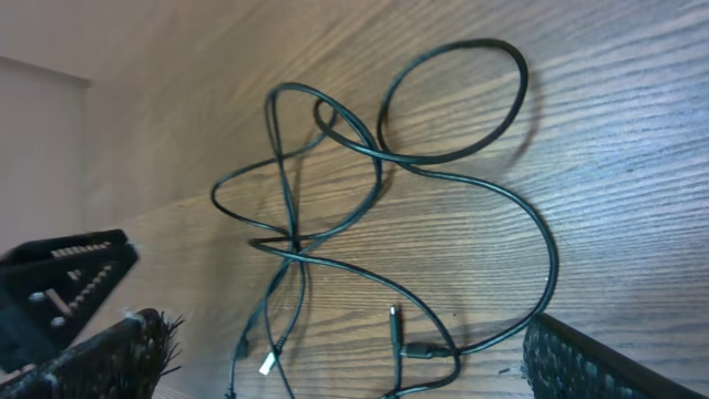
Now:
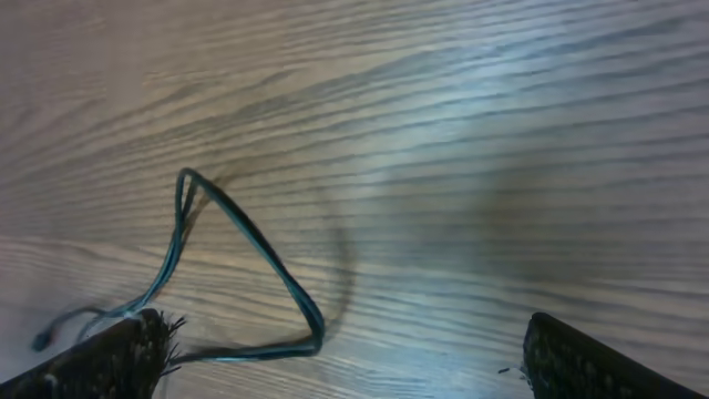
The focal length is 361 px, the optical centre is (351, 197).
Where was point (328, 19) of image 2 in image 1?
out of view
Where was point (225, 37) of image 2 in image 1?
out of view
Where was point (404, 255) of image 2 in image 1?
[499, 68]
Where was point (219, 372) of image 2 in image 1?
[353, 241]
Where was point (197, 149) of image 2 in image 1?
[337, 63]
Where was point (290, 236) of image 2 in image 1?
[406, 95]
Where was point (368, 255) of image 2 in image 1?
[469, 82]
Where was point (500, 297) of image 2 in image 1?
[592, 66]
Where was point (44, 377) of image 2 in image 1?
on the gripper
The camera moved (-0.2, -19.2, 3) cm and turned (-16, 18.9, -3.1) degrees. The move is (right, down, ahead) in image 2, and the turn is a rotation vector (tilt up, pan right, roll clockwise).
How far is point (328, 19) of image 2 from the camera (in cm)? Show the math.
Same point in image 1: out of view, so can't triangulate
Depth by eye ≈ 20.5 cm
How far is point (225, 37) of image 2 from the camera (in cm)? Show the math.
Same point in image 1: out of view, so can't triangulate
Depth by eye ≈ 23.1 cm
